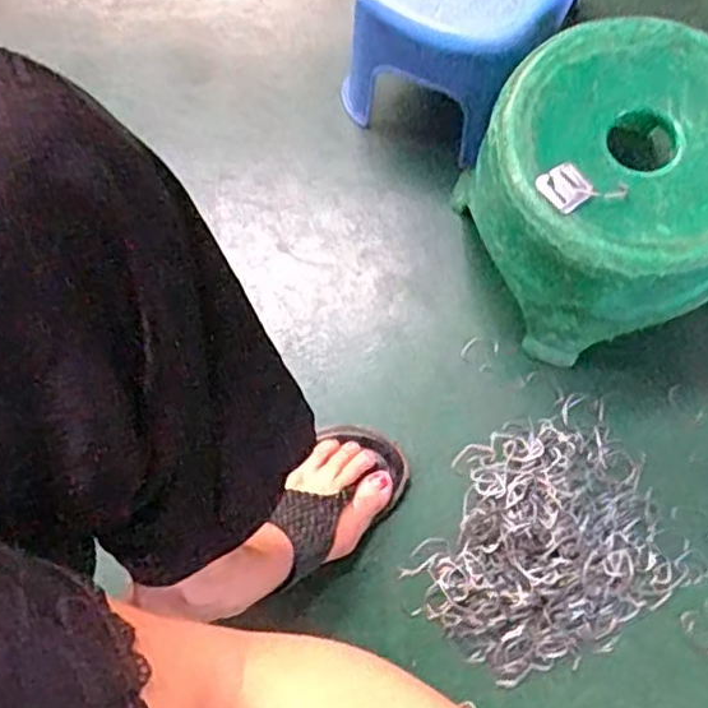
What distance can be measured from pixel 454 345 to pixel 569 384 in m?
0.10

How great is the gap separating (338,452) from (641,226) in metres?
0.28

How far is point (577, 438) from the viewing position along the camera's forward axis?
25.15 inches

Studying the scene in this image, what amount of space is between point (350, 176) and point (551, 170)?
24.4 cm

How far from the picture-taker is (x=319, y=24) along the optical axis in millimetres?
777

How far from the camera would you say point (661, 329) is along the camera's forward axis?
0.67 meters

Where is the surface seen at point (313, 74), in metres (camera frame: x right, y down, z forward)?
(-0.041, -0.281, 0.777)

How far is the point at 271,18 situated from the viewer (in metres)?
0.78

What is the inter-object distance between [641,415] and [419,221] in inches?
10.45

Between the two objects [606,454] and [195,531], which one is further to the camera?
[606,454]

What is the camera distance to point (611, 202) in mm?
533

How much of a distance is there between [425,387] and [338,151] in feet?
0.83

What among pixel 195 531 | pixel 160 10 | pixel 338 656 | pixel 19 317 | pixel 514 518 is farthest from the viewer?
pixel 160 10

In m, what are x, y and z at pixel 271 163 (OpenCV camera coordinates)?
(-0.080, -0.185, 0.750)

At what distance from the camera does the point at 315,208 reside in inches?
28.46

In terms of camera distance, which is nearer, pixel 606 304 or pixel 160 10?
pixel 606 304

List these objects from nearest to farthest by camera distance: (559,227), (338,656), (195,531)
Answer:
(338,656) < (195,531) < (559,227)

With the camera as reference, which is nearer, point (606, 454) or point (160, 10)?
point (606, 454)

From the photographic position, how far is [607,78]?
570 mm

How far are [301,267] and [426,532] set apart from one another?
0.852 ft

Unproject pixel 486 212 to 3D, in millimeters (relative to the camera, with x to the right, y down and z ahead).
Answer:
(102, -109, 588)

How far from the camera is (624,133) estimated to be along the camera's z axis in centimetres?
55.7

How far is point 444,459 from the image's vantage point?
2.083ft
